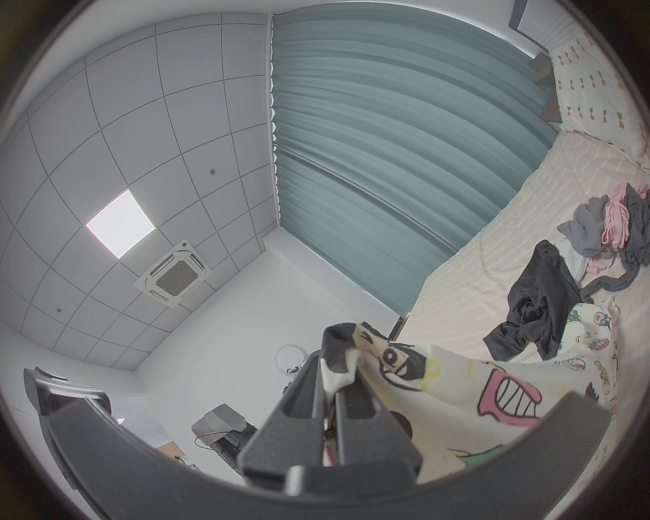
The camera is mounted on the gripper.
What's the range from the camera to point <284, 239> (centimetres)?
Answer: 333 cm.
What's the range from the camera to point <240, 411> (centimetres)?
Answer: 202 cm.
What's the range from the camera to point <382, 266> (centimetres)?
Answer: 231 cm.
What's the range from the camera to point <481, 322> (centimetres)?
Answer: 52 cm.
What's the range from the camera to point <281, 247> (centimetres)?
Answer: 323 cm.
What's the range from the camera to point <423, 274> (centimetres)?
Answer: 190 cm.
